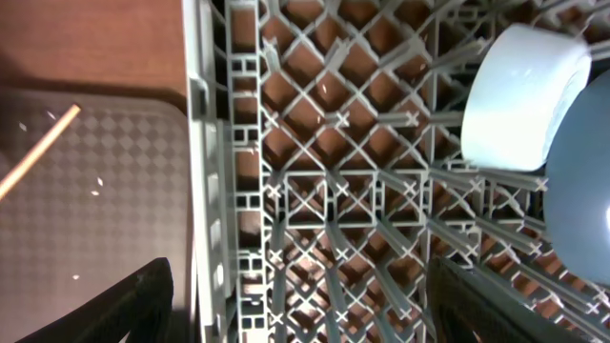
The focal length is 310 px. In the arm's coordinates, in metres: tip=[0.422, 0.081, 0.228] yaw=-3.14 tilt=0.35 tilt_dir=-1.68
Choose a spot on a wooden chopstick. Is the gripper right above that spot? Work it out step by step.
Wooden chopstick: pixel (30, 160)
Going straight down, the gripper lands at: (294, 186)
Error right in the image ≈ -0.271 m
Error up in the image ≈ 0.025 m
Image right, in the arm's axes = (cos(yaw), sin(yaw)) = (cos(-3.14), sin(-3.14)) = (-1.000, -0.002)
Image up, in the arm's axes = (-sin(yaw), cos(yaw)) = (0.002, -1.000)
Move = error right × image right + error up × image up = -0.271 × (-1.000, -0.002) + 0.025 × (0.002, -1.000) = (0.271, -0.024) m
Target = tip + move = (0.422, 0.081) + (0.271, -0.024) = (0.693, 0.057) m
Distance to move = √(0.271² + (-0.024)²) = 0.272 m
Lined up (within 0.02 m)? 0.272 ≥ 0.02, so no
